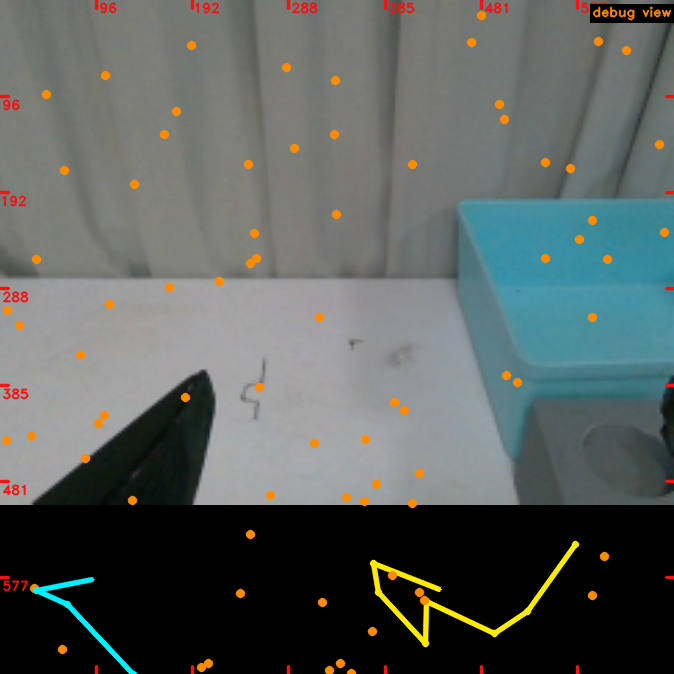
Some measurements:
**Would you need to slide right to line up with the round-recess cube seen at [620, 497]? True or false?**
true

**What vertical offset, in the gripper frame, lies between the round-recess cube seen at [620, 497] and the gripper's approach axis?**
177 millimetres down

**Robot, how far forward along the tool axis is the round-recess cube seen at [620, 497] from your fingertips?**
108 millimetres

